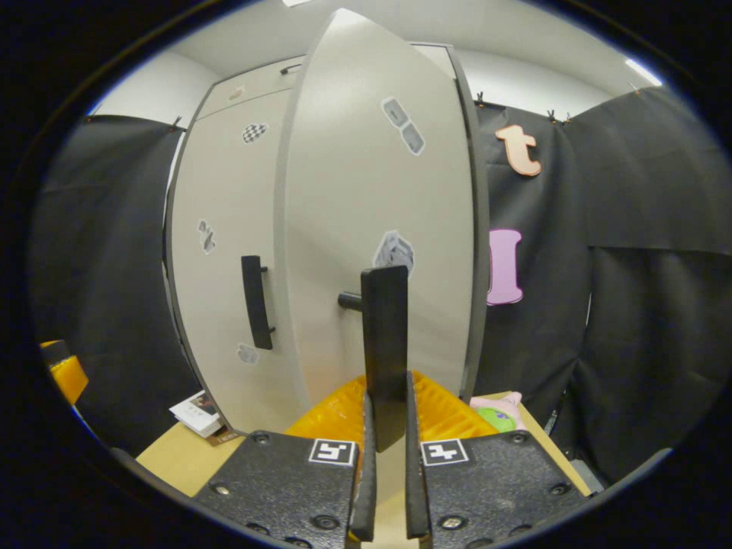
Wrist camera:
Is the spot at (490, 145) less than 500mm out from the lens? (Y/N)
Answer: N.
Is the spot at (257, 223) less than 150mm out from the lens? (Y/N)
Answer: N.
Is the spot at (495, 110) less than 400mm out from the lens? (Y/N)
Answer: N.
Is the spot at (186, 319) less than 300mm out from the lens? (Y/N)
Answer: N.
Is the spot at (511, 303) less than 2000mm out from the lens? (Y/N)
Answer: Y.
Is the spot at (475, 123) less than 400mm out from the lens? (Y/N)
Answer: Y.
